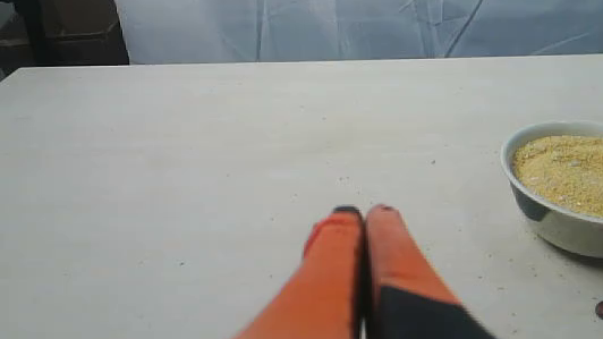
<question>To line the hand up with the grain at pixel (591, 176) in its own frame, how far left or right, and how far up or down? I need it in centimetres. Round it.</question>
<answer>Move 16 centimetres to the right and 12 centimetres down.</answer>
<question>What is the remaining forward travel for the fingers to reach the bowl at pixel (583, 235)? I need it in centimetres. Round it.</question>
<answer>The bowl at pixel (583, 235): 20 centimetres.</answer>
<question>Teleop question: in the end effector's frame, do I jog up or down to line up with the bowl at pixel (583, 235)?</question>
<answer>For pointing at the bowl at pixel (583, 235), the required vertical shift in the gripper frame is down.</answer>
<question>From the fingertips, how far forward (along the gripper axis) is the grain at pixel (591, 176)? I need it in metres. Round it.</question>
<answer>The grain at pixel (591, 176): 0.25 metres.</answer>
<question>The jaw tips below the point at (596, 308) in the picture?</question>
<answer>No.</answer>
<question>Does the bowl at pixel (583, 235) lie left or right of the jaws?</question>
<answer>It's right for the bowl at pixel (583, 235).</answer>
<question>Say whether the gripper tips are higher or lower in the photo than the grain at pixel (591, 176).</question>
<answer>The gripper tips are lower in the photo.</answer>
